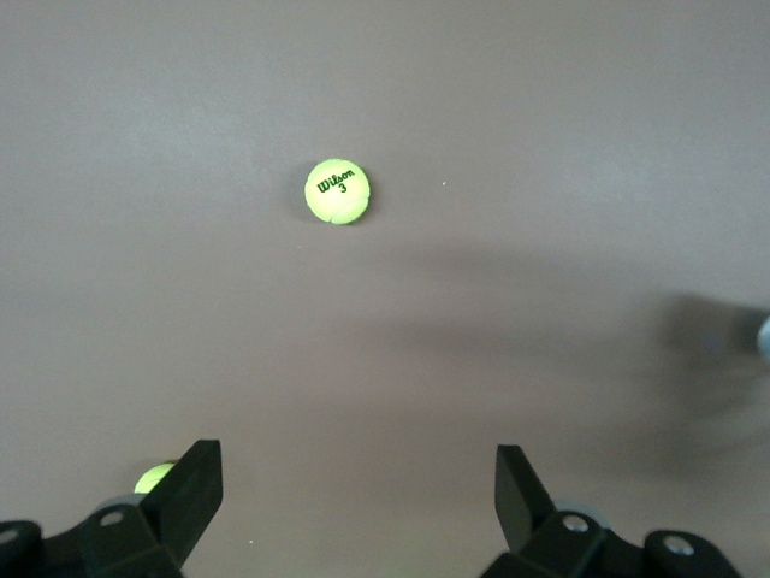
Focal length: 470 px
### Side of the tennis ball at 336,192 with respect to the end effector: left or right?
left

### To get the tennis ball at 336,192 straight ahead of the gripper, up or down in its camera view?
up

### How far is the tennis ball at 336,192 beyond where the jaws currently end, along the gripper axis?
324 mm

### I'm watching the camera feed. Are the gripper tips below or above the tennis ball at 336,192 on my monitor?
below

